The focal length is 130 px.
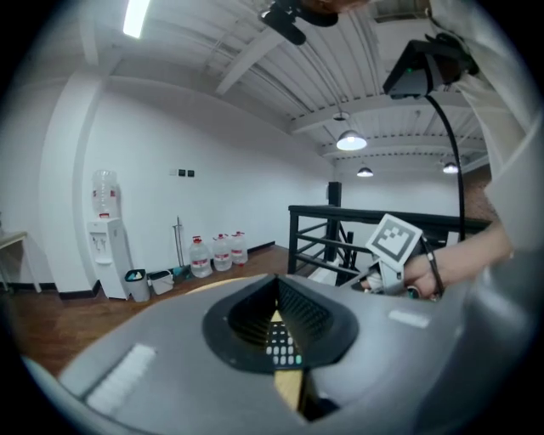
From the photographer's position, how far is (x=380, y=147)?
265.3cm

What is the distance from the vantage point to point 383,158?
131.83 inches

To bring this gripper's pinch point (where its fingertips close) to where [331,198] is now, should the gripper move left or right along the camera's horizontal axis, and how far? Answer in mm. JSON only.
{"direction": "right", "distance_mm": 814}

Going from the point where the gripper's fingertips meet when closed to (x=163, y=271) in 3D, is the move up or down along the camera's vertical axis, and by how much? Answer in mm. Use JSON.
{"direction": "down", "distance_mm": 601}

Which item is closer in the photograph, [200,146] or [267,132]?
[200,146]

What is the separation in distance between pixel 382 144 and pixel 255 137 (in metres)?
3.431

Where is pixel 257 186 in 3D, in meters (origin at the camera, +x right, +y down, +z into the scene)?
(-0.257, -0.515, 2.237)

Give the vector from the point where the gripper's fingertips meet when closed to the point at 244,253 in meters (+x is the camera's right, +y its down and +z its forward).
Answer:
(-0.441, 0.542, 1.794)

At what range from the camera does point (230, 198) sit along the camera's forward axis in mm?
1891

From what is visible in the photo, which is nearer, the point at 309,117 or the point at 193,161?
the point at 193,161

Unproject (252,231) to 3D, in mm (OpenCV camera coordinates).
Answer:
(-363, 292, 2249)

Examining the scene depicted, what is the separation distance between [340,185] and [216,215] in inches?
71.20

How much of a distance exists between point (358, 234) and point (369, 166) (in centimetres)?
250.3

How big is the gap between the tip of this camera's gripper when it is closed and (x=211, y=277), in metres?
1.755

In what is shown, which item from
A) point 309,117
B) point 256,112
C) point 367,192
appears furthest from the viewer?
point 367,192

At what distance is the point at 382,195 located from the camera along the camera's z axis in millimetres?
3586

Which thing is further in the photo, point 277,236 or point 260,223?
point 277,236

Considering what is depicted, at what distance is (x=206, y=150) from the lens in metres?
1.530

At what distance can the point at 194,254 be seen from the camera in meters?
1.411

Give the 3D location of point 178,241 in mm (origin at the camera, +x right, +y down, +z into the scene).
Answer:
(-1197, 341, 1407)

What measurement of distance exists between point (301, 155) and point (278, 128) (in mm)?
959

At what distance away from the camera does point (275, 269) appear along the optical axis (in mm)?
1814

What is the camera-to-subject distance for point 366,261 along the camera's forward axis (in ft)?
11.605

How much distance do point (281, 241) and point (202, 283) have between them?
1.853 metres

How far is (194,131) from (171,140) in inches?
13.09

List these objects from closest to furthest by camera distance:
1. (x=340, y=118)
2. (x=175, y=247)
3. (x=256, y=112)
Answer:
(x=175, y=247) < (x=340, y=118) < (x=256, y=112)

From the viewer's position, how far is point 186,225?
1473mm
